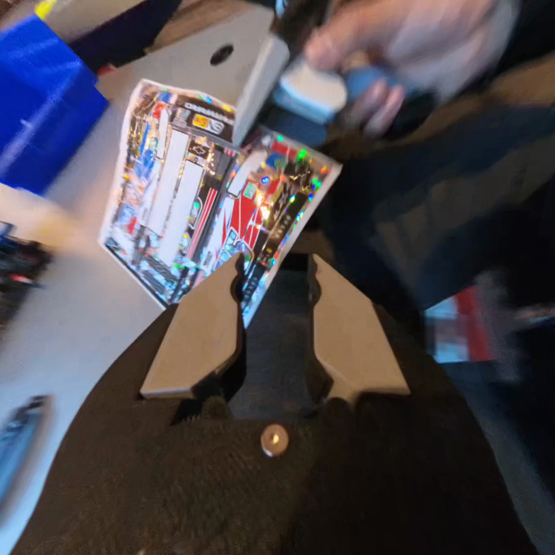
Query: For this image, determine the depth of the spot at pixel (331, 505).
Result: 4.1 centimetres
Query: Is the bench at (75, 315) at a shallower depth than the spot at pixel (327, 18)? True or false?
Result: False
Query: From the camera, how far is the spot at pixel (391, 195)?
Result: 26.3 centimetres
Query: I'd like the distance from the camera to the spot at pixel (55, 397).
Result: 19.9 centimetres
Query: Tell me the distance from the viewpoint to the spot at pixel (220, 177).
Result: 16.6 centimetres
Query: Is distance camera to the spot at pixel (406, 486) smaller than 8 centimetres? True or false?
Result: True
